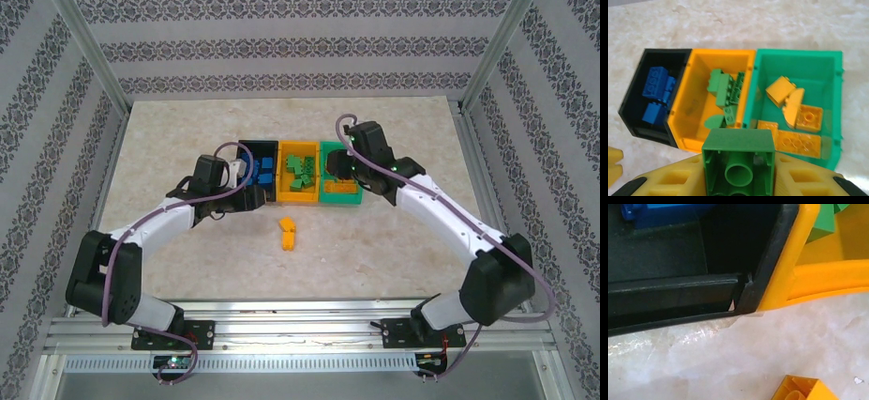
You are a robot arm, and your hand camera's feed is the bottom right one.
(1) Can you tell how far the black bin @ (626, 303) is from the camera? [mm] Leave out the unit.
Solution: 131
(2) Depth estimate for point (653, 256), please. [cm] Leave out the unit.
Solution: 17.6
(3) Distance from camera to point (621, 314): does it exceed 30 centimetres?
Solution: no
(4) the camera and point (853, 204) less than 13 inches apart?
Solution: yes
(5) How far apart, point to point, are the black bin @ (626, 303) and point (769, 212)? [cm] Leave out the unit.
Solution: 7.1
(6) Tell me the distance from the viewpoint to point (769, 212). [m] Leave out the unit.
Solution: 0.133
